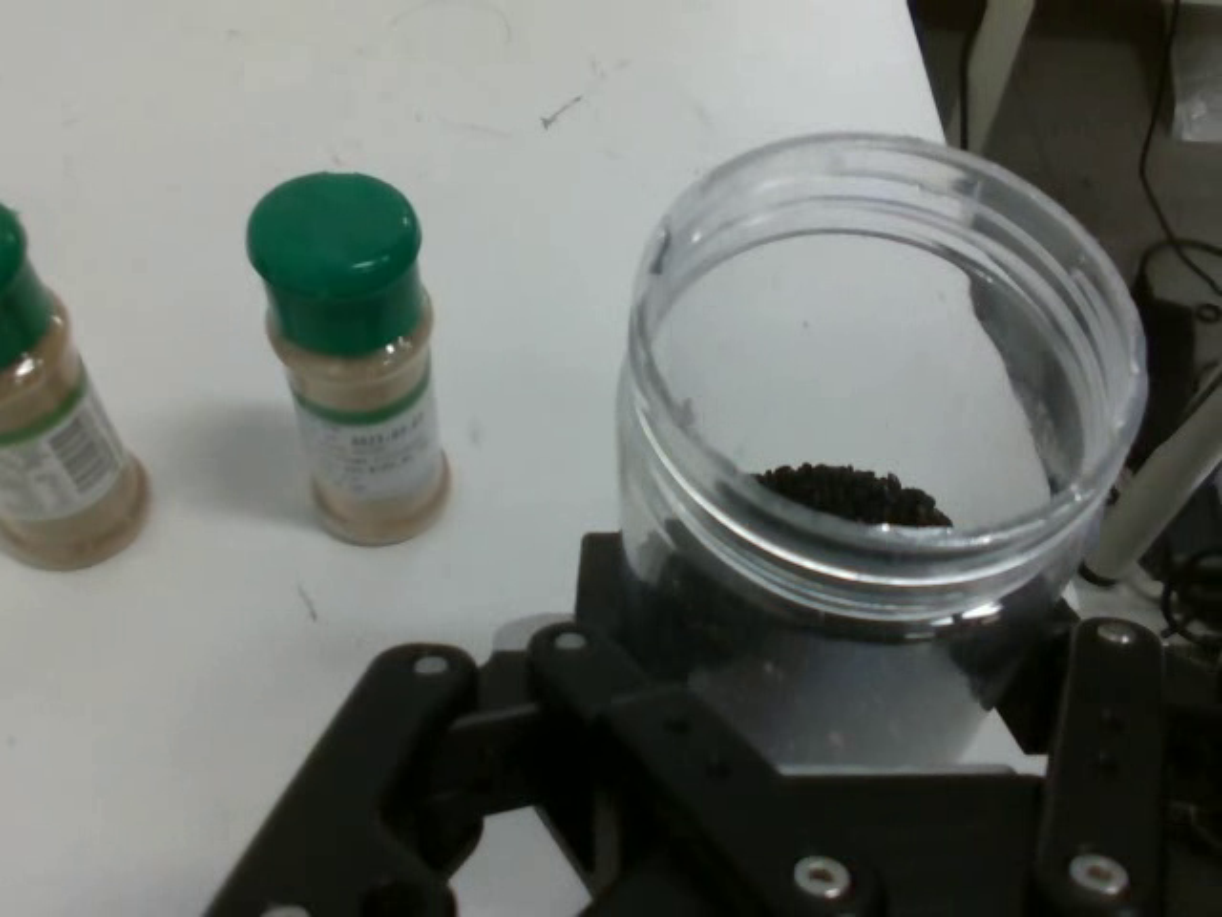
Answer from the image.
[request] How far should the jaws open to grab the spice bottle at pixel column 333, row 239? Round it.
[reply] ~0.03 metres
